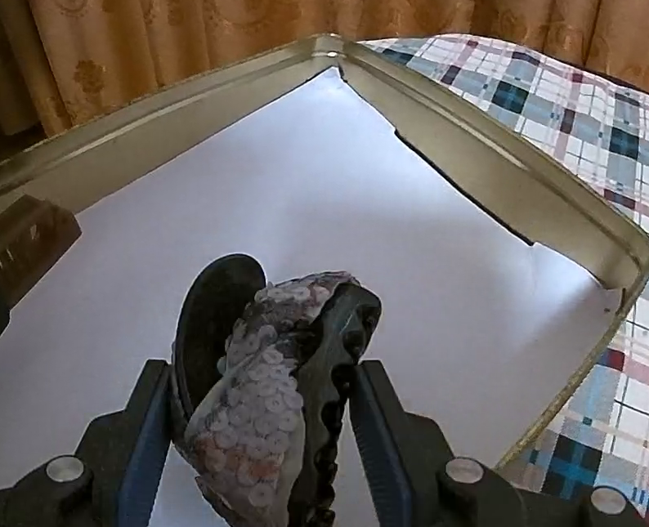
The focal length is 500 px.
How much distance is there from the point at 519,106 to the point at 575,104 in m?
0.043

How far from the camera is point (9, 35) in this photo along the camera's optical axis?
852 millimetres

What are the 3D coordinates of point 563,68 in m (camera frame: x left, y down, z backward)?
(-0.177, -0.137, -0.315)

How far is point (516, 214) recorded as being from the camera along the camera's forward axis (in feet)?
0.703

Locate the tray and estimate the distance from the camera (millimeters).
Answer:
(565,186), 185 millimeters

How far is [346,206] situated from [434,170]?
0.168 feet

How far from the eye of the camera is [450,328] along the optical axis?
0.187 meters

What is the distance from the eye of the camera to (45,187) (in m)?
0.194

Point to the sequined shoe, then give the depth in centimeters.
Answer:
(262, 407), 9.9 centimeters

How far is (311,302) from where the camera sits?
11.9 centimetres

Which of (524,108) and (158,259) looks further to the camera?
(524,108)

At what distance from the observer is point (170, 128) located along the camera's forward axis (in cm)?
22.2

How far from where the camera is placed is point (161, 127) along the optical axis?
0.715 ft

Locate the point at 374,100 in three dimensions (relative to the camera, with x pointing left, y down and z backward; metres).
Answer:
(-0.028, -0.085, -0.253)

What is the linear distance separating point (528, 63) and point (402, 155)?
6.15 inches

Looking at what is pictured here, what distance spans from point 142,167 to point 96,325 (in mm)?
84

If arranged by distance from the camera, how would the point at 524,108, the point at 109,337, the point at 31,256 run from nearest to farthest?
the point at 31,256
the point at 109,337
the point at 524,108

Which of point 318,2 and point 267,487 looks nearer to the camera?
point 267,487

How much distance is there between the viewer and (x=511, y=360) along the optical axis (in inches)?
6.95
